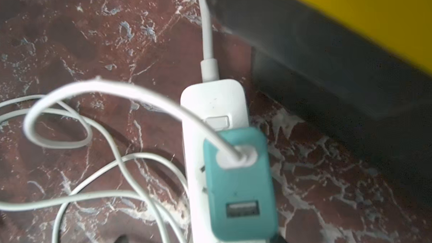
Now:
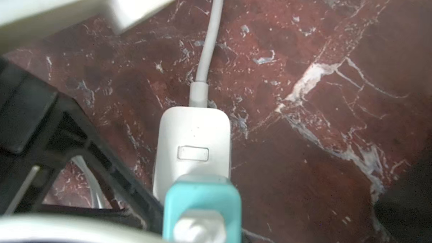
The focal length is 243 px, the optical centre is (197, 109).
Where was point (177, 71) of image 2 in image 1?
[94, 7]
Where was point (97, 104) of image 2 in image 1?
[37, 52]
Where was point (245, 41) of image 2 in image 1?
out of view
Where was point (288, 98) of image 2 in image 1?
out of view
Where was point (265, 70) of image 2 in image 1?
out of view
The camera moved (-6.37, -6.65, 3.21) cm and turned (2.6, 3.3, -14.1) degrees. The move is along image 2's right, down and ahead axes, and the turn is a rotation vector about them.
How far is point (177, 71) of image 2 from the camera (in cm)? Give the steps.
Match in image 1: (94, 7)
Lens distortion: small, but non-square pixels can throw off triangulation
Depth by eye ≈ 17.2 cm
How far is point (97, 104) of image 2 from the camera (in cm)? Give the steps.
Match in image 1: (37, 52)
Lens distortion: small, but non-square pixels can throw off triangulation
Depth by eye ≈ 16.9 cm
